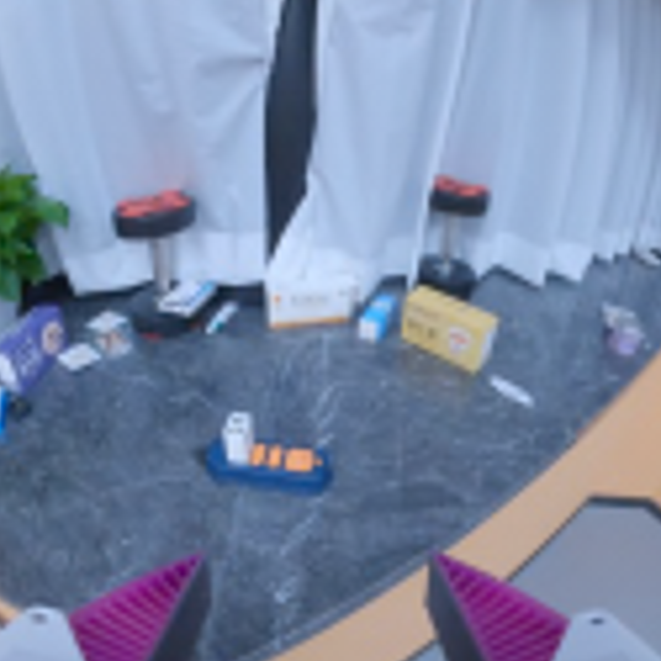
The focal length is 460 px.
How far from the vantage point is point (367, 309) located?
3.344 ft

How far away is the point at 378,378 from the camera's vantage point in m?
0.822

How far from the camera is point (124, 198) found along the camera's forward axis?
85.8 cm

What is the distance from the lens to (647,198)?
1.471 metres

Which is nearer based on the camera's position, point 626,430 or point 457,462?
point 457,462

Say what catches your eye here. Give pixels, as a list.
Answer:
- grey counter (208, 547)

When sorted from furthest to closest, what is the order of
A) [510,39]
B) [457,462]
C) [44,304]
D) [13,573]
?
[44,304] → [510,39] → [457,462] → [13,573]

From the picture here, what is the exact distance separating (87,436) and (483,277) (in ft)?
3.372

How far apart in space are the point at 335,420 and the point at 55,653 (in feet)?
2.167

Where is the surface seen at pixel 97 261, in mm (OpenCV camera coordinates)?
(-515, -166, 935)

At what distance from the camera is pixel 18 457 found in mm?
599

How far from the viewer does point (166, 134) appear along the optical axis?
0.760m

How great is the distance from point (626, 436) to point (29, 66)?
1.954 m

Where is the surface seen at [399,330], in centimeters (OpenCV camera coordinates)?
(14.3, -0.2, 95.6)

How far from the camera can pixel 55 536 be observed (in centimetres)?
49.0

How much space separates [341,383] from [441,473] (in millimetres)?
248

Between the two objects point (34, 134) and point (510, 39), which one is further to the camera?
point (510, 39)

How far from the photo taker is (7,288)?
2.345ft
